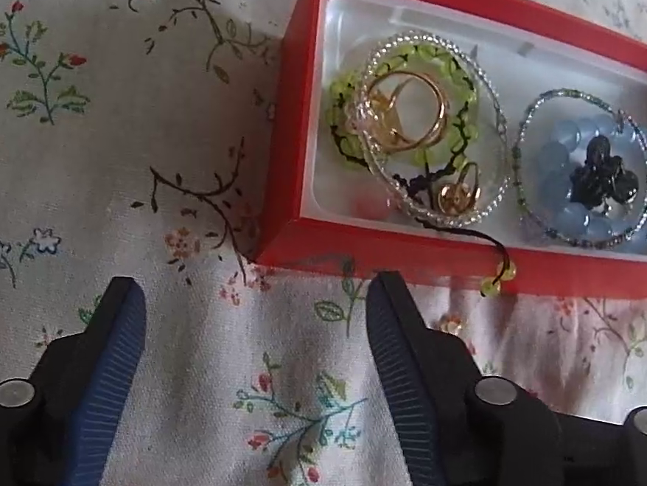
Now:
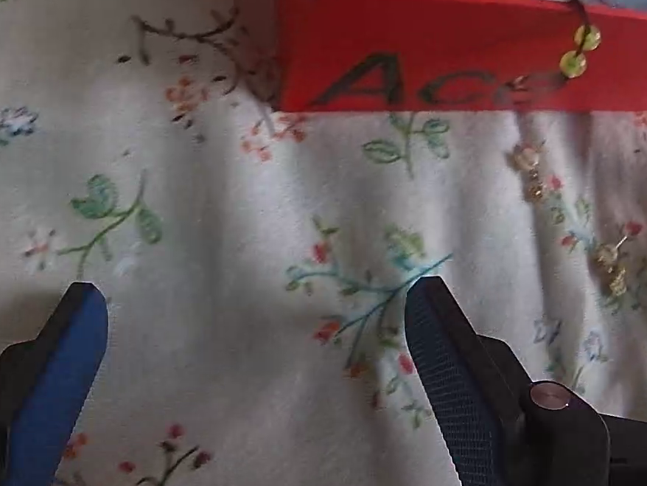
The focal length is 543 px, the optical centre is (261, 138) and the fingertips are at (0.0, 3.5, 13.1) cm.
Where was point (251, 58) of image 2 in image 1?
[239, 217]
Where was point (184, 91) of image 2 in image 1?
[181, 239]
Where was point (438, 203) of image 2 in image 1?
[364, 359]
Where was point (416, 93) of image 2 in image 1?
[366, 271]
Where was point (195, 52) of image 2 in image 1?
[195, 208]
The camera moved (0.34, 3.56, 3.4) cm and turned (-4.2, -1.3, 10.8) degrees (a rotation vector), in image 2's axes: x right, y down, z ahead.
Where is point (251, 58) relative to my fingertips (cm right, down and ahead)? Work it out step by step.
Match in image 1: (239, 217)
Lens distortion: small
Corrected for the turn = (239, 217) rotated by (4.2, 1.3, -10.8) degrees = (263, 178)
Disparity in y = 178 − 58 = 120 px
Pixels from centre = 178 − 138 = 40 px
Depth = (focal length × move down − pixels from centre × move ahead) / disparity = (543 × 3.56 − 40 × 3.4) / 120 = (1933.08 − 136) / 120 = 1797.08 / 120 = 15.0 cm
Right of the camera = (x − centre x) × depth / focal length = (251 − 261) × 15.0 / 543 = -0.3 cm
Down from the camera = (y − centre y) × depth / focal length = (58 − 138) × 15.0 / 543 = -2.2 cm
From the fingertips = (right, down, depth) − fingertips = (-0.3, -2.2, 15.0) − (0.0, 3.5, 13.1) = (-0.3, -5.7, 1.9) cm
Between the fingers? no
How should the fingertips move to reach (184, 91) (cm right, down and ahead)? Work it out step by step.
Match in image 1: (181, 239)
Lens distortion: small
Corrected for the turn = (181, 239) rotated by (4.2, 1.3, -10.8) degrees = (211, 210)
Disparity in y = 210 − 91 = 119 px
Pixels from centre = 210 − 138 = 72 px
Depth = (focal length × move down − pixels from centre × move ahead) / disparity = (543 × 3.56 − 72 × 3.4) / 119 = (1933.08 − 244.8) / 119 = 1688.28 / 119 = 14.2 cm
Right of the camera = (x − centre x) × depth / focal length = (184 − 261) × 14.2 / 543 = -2.0 cm
Down from the camera = (y − centre y) × depth / focal length = (91 − 138) × 14.2 / 543 = -1.2 cm
From the fingertips = (right, down, depth) − fingertips = (-2.0, -1.2, 14.2) − (0.0, 3.5, 13.1) = (-2.0, -4.7, 1.1) cm
Between the fingers? no
